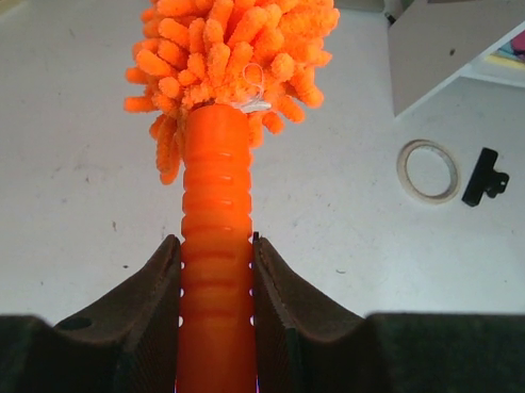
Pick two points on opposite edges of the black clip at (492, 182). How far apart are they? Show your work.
Real size ≈ 4.7 cm
Endpoints: (472, 174), (505, 188)
Size in the image = √((505 − 472)² + (188 − 174)²) = 36 px
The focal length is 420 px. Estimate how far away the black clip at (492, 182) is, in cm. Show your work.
Distance from the camera = focal length × real size / size in the image = 420 × 4.7 / 36 = 54.8 cm
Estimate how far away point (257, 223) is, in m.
0.512
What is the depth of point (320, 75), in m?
0.590
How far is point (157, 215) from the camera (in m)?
0.490
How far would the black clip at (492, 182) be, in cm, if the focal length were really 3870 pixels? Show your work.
Distance from the camera = focal length × real size / size in the image = 3870 × 4.7 / 36 = 505.2 cm
